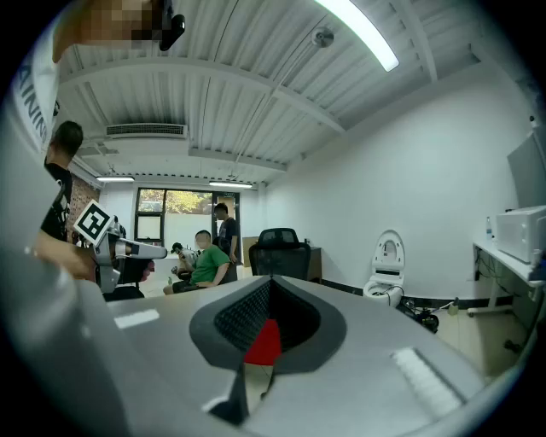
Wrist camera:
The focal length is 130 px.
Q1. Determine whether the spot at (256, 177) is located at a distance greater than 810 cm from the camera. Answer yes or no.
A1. no

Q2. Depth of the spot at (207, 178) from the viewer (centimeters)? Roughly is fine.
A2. That's 359 cm.

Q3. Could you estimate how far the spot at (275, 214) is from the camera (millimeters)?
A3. 3690 mm.

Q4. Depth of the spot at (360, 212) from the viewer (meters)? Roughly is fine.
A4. Maybe 1.62 m.

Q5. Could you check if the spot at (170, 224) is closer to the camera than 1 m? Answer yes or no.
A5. no

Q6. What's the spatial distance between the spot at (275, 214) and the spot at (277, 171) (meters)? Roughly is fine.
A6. My estimate is 1.23 m.

